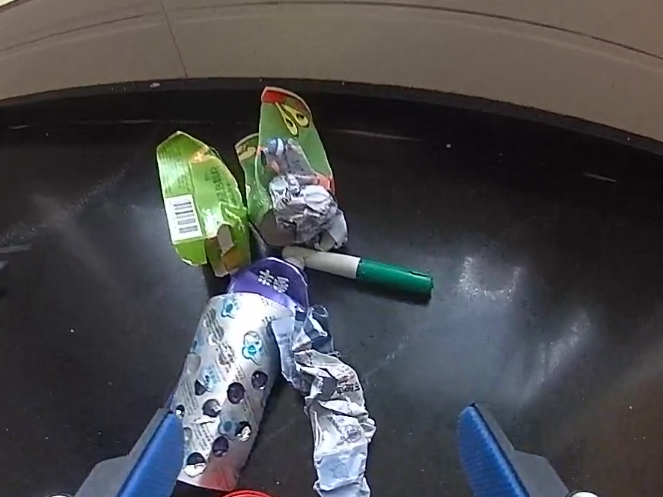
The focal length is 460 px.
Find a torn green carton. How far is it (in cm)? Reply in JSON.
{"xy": [200, 203], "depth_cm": 28.5}
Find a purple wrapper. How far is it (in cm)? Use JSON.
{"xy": [266, 283], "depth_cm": 27.4}
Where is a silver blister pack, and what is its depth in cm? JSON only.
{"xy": [222, 398], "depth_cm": 23.2}
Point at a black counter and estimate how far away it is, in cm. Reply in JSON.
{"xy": [581, 331], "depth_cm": 26.1}
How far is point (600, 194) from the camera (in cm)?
31.6
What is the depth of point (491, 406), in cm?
24.6
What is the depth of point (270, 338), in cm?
25.5
